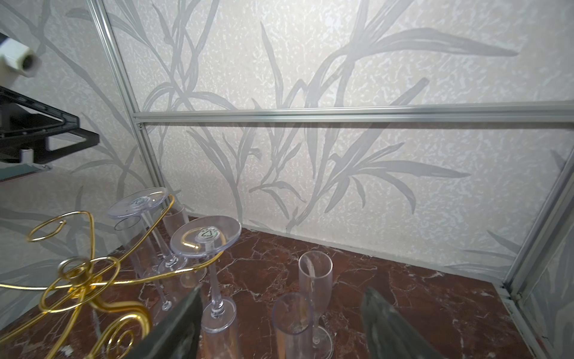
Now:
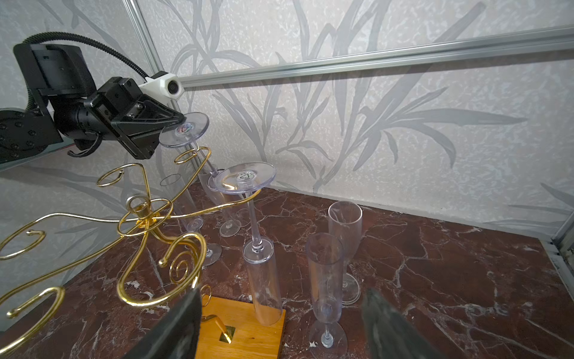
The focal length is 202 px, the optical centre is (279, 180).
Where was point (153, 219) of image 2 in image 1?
[92, 286]
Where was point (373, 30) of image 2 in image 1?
[340, 90]
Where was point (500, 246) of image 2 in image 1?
[461, 291]
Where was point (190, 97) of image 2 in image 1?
[163, 131]
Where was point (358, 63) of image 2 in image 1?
[327, 116]
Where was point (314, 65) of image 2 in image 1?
[287, 113]
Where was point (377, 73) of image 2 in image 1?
[344, 125]
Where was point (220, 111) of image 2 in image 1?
[193, 147]
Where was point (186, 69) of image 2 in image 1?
[161, 105]
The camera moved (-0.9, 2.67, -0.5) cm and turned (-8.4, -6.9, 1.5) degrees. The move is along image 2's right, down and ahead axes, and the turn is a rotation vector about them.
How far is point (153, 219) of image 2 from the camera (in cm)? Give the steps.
Match in image 1: (92, 286)
Lens distortion: small, but non-square pixels can throw off triangulation
Estimated depth: about 22.7 cm
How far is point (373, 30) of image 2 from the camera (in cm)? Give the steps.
Match in image 1: (340, 90)
Lens distortion: small, but non-square pixels can throw off triangulation
Estimated depth: about 44.6 cm
